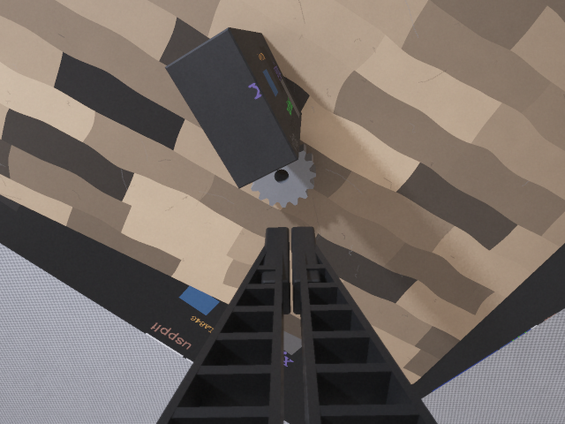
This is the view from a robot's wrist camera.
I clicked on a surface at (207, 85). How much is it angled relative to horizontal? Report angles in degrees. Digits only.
0

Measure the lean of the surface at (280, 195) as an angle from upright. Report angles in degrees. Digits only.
90

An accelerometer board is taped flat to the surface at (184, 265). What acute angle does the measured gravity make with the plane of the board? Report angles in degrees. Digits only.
90

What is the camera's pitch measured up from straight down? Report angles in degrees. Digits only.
25

